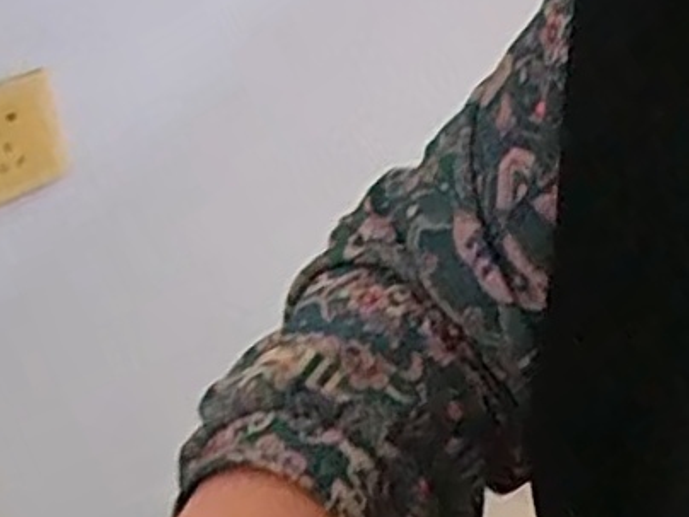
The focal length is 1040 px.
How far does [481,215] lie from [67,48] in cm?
41.1

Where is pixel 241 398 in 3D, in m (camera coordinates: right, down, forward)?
(-0.033, 0.044, 0.329)

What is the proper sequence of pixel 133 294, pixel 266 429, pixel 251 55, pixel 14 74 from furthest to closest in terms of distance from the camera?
pixel 133 294, pixel 251 55, pixel 14 74, pixel 266 429

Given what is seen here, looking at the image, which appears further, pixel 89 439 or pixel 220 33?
pixel 89 439

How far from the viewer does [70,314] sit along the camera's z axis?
0.877 metres

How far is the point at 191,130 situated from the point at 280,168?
0.114m

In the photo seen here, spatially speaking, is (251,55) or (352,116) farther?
(352,116)

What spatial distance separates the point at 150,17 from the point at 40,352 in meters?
0.342

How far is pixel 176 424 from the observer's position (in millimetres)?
970

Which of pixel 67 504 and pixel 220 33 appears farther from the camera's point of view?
pixel 67 504

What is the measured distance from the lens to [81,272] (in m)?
0.859

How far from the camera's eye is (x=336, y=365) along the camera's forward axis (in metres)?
0.331

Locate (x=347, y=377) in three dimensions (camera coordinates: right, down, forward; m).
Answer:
(0.001, 0.038, 0.332)

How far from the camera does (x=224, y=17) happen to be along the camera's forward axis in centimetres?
73.0

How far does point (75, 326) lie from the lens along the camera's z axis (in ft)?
2.911

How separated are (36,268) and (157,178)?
0.393 feet

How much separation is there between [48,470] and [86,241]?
21.7 centimetres

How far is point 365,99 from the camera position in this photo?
0.913m

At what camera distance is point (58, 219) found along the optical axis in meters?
0.810

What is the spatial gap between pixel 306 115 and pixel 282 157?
45mm

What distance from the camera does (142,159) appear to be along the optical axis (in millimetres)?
815

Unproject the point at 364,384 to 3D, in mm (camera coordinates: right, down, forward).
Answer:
(6, 40, 334)

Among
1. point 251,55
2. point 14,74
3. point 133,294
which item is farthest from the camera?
point 133,294
